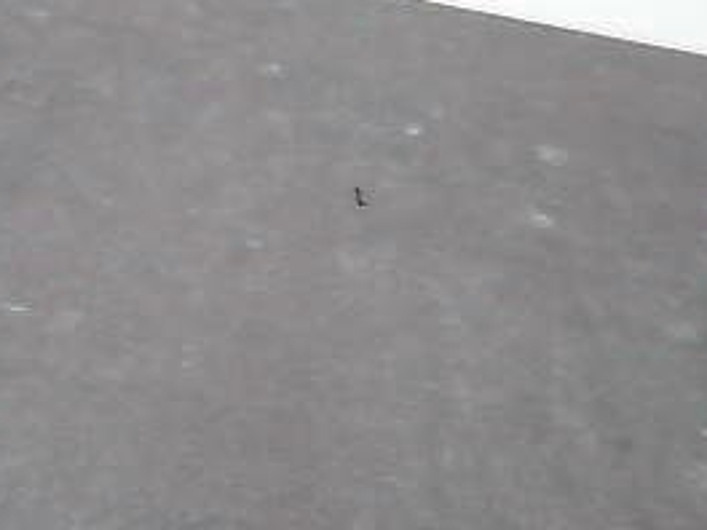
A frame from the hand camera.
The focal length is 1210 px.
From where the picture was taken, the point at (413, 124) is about 570mm away.
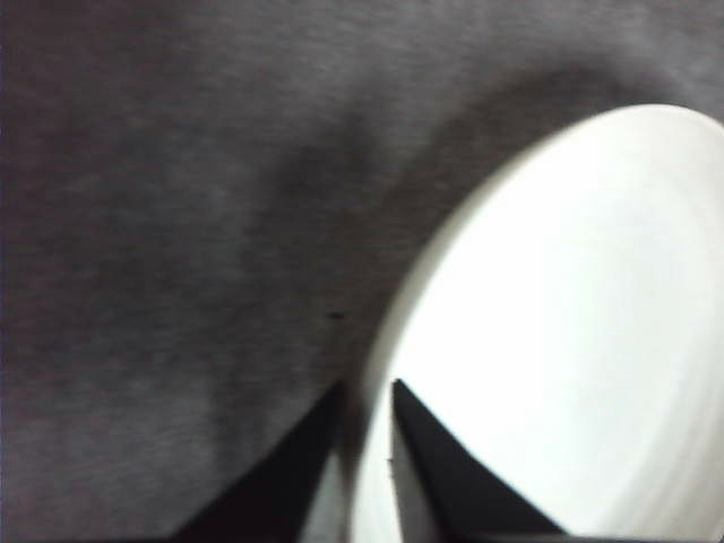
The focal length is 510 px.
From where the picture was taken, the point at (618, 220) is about 165mm away.
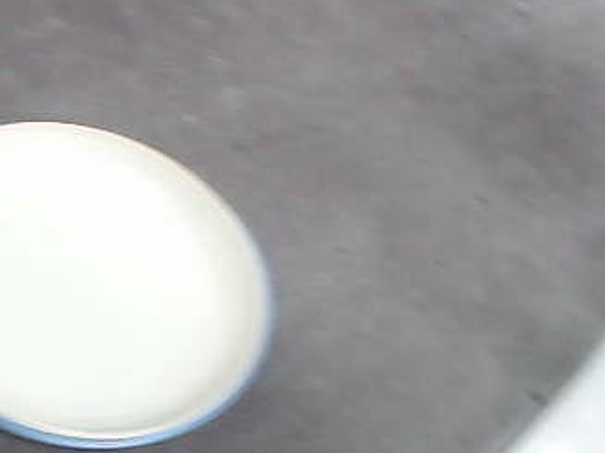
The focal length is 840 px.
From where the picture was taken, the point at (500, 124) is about 694mm away.
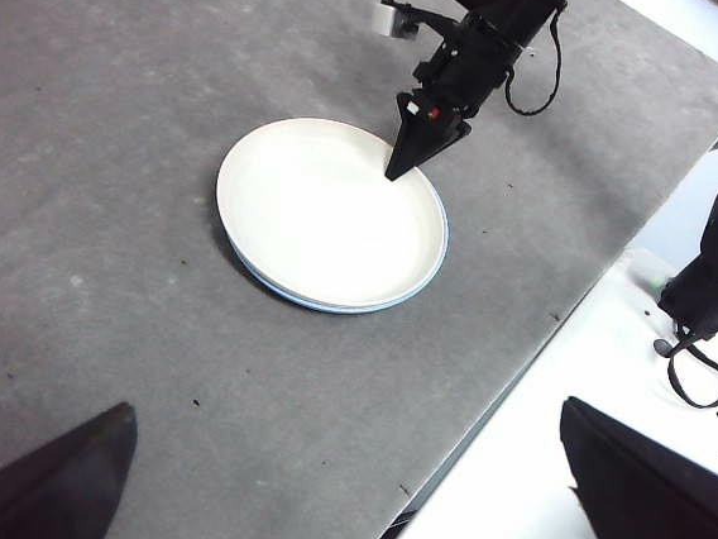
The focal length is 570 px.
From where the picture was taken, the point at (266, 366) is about 431mm away.
